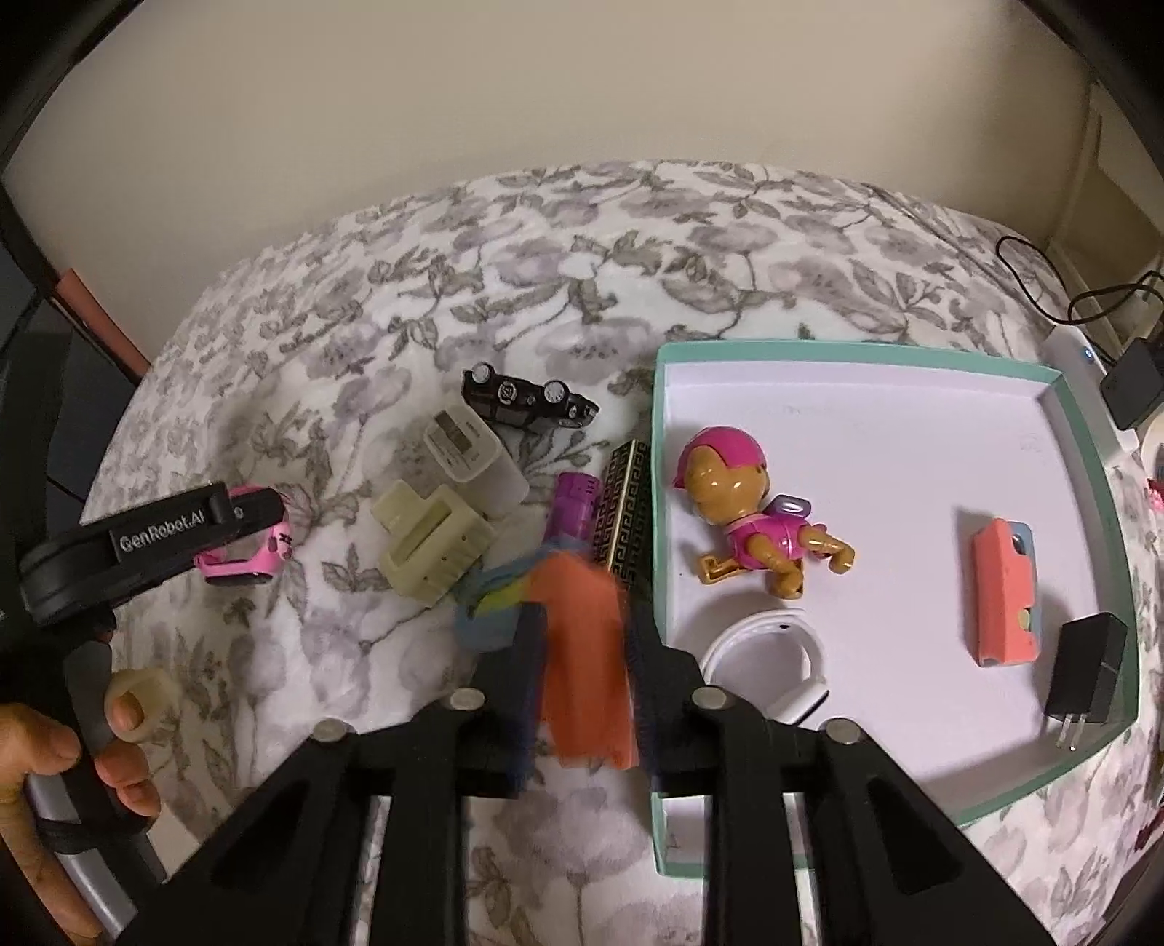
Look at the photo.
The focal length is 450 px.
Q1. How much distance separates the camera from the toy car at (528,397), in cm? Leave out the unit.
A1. 21.3

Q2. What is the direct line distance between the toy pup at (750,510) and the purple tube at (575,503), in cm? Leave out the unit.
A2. 7.8

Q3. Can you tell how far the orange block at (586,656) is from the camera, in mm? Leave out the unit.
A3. 107

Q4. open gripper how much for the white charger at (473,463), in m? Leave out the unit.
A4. 0.028

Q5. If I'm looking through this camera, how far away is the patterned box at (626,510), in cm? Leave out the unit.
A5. 19.4

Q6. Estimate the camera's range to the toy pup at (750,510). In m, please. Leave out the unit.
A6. 0.170

